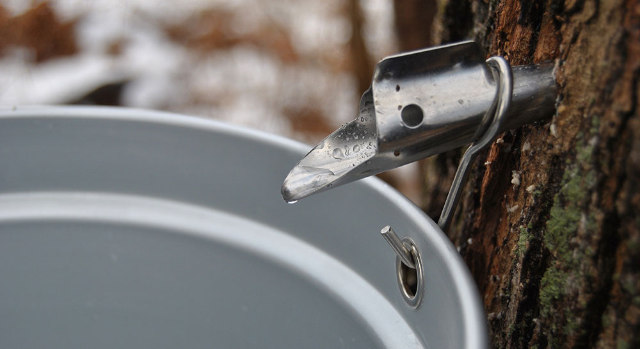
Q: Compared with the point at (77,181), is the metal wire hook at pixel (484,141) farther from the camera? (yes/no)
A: no
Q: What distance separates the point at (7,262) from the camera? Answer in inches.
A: around 10.9 in
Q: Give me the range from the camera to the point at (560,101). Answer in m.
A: around 0.217 m
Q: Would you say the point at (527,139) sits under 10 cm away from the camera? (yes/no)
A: no
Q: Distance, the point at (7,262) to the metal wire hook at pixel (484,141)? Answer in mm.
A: around 156 mm
